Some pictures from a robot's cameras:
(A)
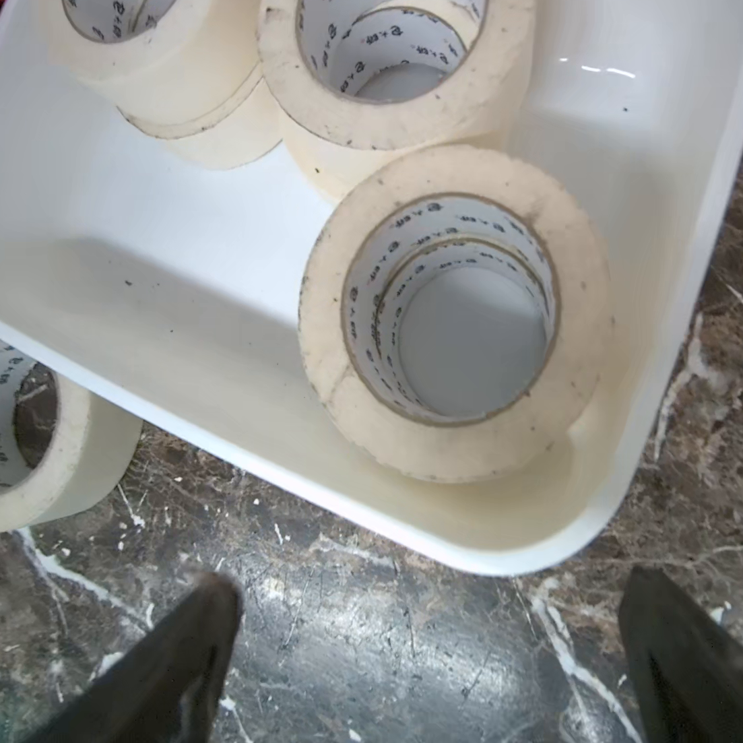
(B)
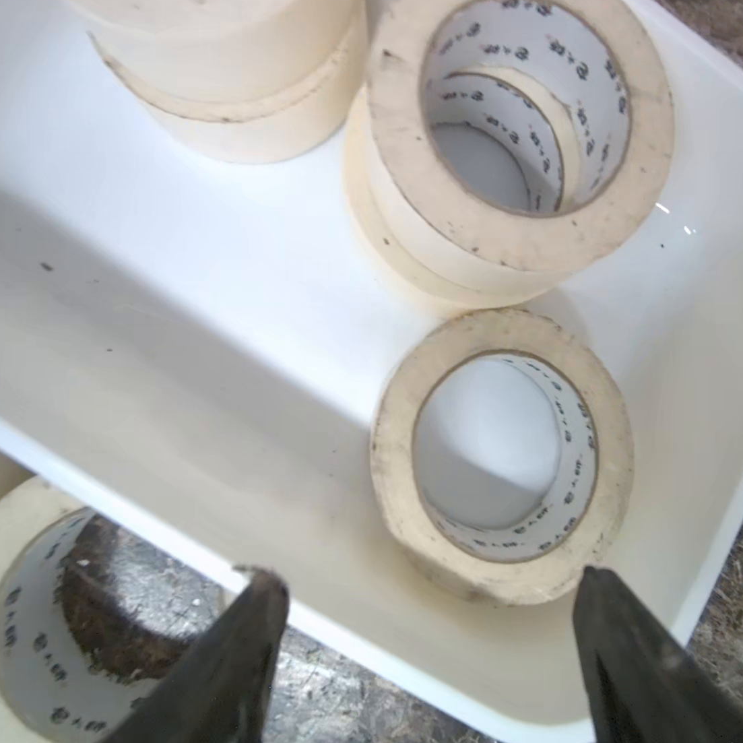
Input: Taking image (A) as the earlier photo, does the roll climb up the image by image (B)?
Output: no
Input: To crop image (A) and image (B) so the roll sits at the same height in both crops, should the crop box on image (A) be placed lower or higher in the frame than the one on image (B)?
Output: higher
